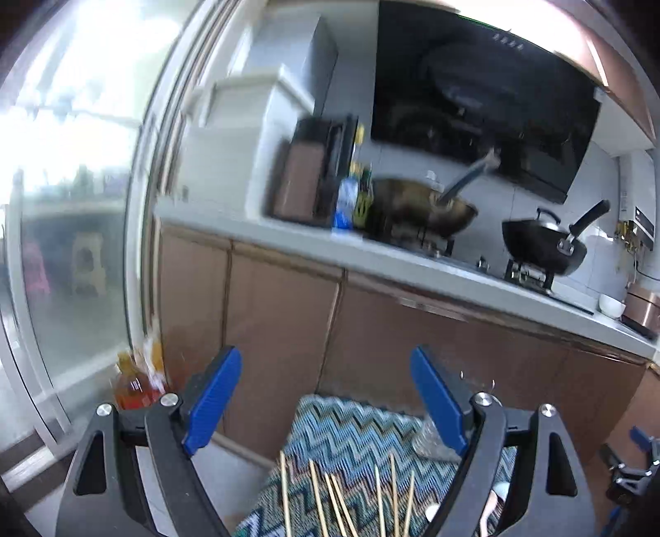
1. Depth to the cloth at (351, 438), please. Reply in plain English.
0.417m, roughly.
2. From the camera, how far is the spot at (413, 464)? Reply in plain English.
Approximately 0.359m.
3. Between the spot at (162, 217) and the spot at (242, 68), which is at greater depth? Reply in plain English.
The spot at (242, 68), by depth.
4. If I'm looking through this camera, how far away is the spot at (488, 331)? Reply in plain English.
Somewhere near 0.418m.
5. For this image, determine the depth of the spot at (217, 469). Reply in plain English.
About 0.628m.
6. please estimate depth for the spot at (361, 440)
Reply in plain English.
Looks like 0.412m.
